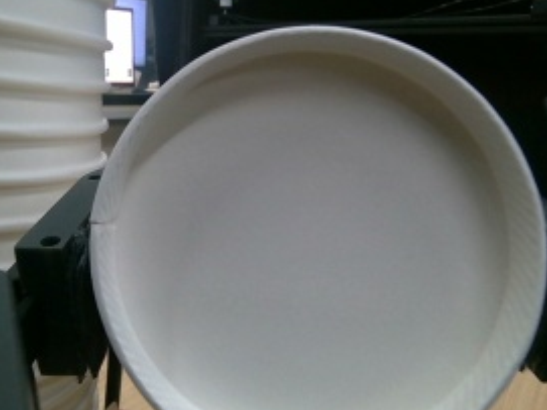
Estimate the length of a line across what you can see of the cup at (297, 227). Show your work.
Real size ≈ 7.3 cm
Opposite edges: (91, 227), (545, 227)
Size in pixels = 545 - 91 = 454 px
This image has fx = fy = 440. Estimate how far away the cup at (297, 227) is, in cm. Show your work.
Depth = focal length * real size / size in pixels = 440 * 7.3 / 454 = 7.1 cm
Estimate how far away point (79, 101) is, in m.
0.146
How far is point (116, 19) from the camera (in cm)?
209.1
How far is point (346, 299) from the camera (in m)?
0.077
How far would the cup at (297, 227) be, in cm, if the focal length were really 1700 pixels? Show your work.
Depth = focal length * real size / size in pixels = 1700 * 7.3 / 454 = 27.3 cm
